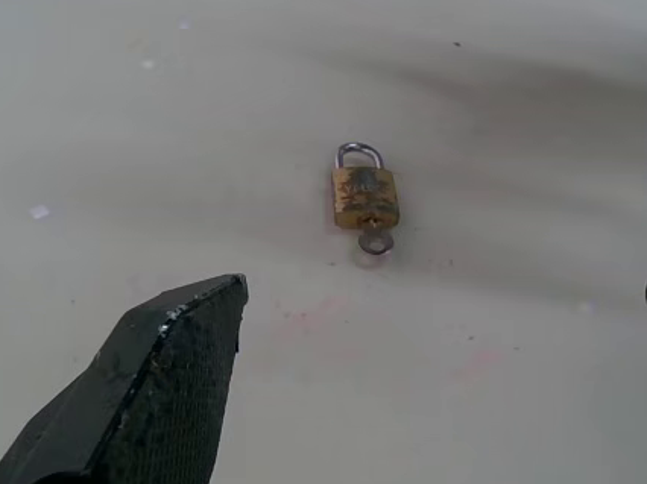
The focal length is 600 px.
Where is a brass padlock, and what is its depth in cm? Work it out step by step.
Location: (366, 201)
Edges: (334, 198), (397, 198)
Apparent size = 397 - 334 = 63 px
Actual size: about 2.1 cm
Distance from the camera = focal length * actual size / apparent size = 600 * 2.1 / 63 = 20.0 cm
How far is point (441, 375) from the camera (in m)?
0.17
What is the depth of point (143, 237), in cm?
18.3
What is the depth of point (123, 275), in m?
0.17
